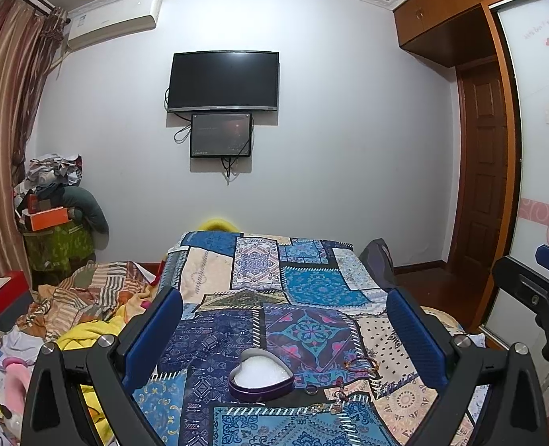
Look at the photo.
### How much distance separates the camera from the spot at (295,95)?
The camera sees the spot at (295,95) at a depth of 4.9 feet.

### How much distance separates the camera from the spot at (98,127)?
The camera sees the spot at (98,127) at a depth of 4.4 feet.

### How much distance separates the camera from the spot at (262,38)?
The camera sees the spot at (262,38) at a depth of 4.5 feet.

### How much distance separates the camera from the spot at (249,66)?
The camera sees the spot at (249,66) at a depth of 4.5 feet.

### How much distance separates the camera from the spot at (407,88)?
The camera sees the spot at (407,88) at a depth of 5.2 feet.

